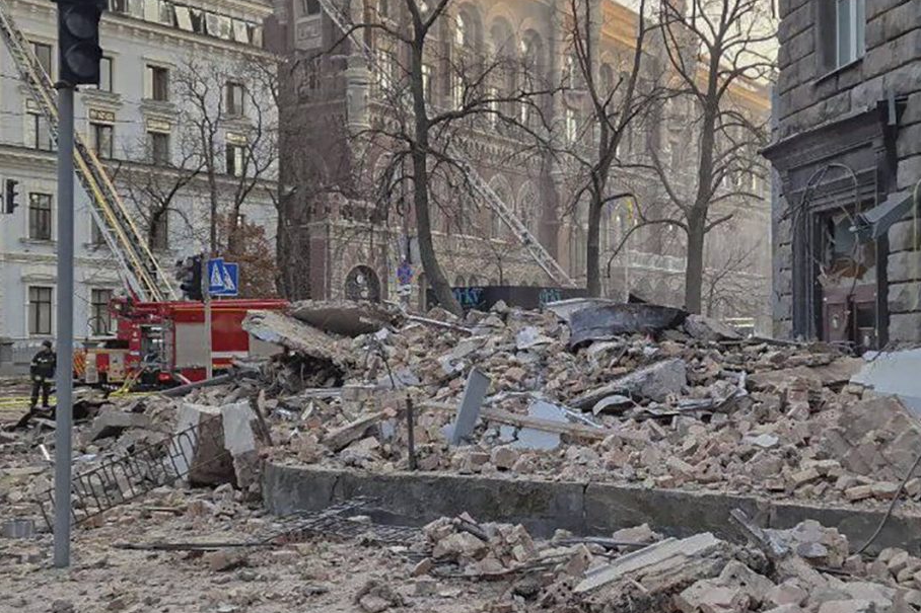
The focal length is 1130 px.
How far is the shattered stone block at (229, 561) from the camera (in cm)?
767.2
